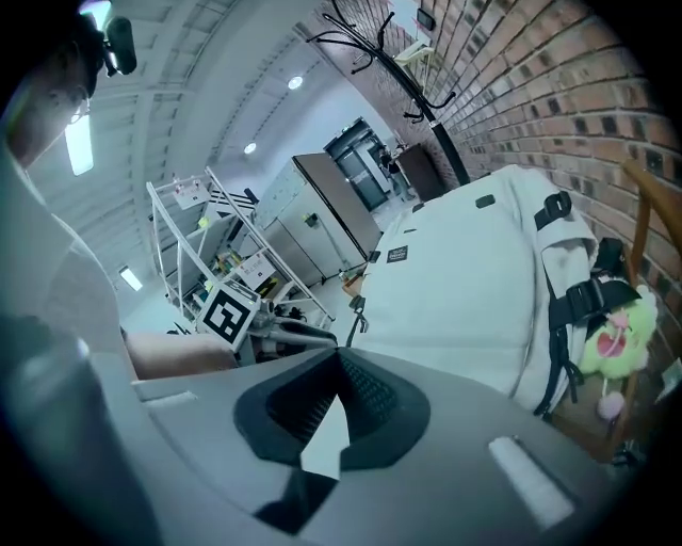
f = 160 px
[INFO] closest between the surface at <286, 146> and the surface at <320, 374>: The surface at <320, 374>
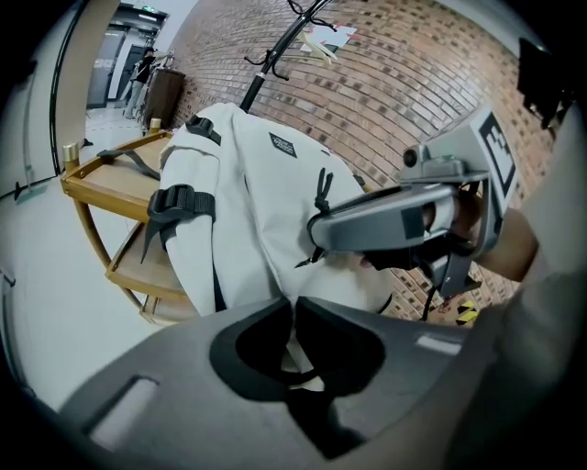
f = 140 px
[INFO] closest between the surface at <405, 218> and the surface at <193, 238>: The surface at <405, 218>
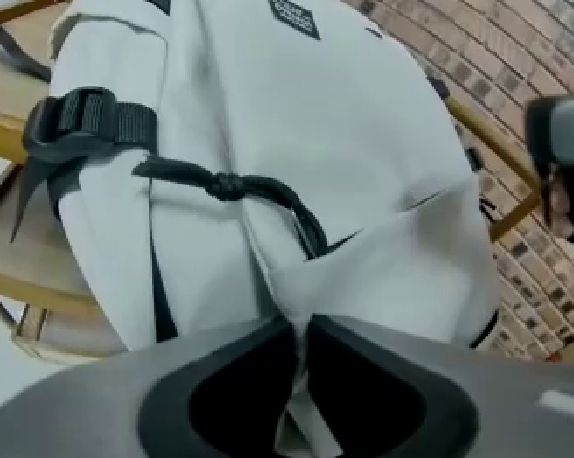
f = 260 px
[INFO] closest between the surface at <503, 98> and the surface at <126, 231>: The surface at <126, 231>
